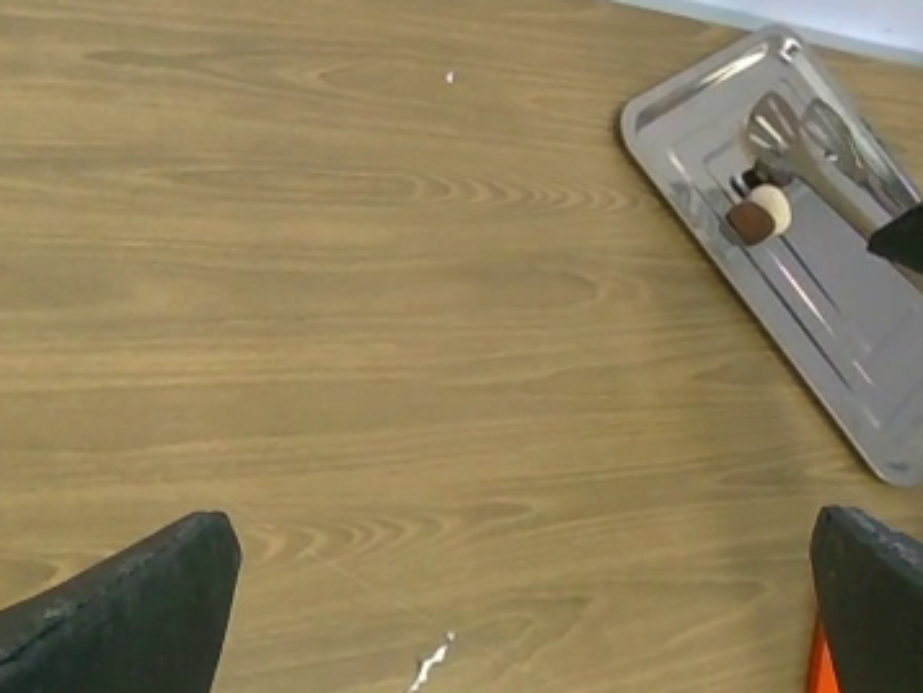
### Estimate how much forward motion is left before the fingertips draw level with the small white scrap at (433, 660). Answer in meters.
around 0.155 meters

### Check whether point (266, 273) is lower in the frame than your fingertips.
no

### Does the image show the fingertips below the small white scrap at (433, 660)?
no

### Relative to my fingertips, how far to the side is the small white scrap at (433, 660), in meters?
0.049 meters to the left

